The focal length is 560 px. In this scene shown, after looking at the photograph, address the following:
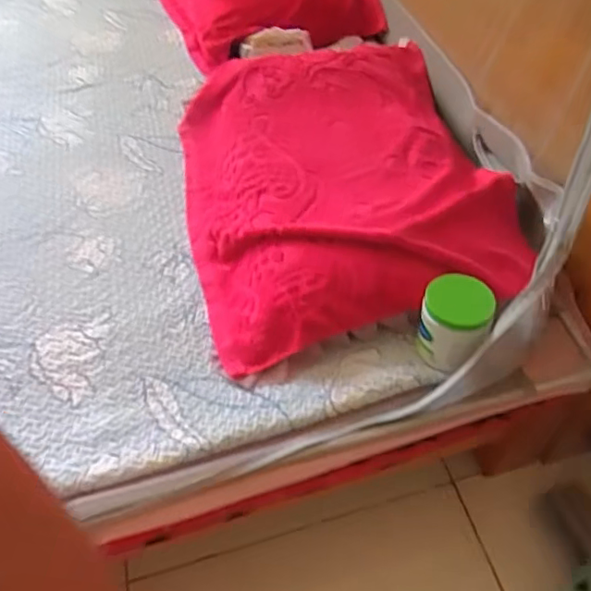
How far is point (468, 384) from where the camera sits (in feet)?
2.387

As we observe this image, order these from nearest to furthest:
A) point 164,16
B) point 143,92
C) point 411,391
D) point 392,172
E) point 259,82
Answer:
1. point 411,391
2. point 392,172
3. point 259,82
4. point 143,92
5. point 164,16

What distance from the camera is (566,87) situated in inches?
27.15

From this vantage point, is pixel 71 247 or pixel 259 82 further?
pixel 259 82

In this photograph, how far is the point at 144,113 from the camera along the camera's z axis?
3.878 feet

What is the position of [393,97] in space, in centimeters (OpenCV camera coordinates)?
(18.4, -37.2, 103.7)

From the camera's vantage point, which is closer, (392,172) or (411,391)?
(411,391)

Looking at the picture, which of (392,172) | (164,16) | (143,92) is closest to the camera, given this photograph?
(392,172)

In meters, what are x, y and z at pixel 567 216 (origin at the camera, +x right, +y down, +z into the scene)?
(0.306, -0.089, 0.622)

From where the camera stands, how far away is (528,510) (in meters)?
0.979

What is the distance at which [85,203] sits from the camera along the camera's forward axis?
1.030 meters

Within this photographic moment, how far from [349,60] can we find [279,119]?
7.49 inches

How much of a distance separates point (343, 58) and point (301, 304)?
57.5cm

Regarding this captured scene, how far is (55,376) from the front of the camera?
31.87 inches

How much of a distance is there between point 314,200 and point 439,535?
0.634m

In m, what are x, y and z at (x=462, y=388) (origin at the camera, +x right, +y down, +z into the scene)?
(0.216, 0.120, 0.725)

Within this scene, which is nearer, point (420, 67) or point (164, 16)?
point (420, 67)

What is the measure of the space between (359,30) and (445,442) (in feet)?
3.139

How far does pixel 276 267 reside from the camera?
0.838m

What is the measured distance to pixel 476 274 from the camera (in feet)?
2.509

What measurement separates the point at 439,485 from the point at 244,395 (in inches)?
18.60

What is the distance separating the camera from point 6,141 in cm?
111.5

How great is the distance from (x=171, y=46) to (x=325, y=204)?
77.3cm
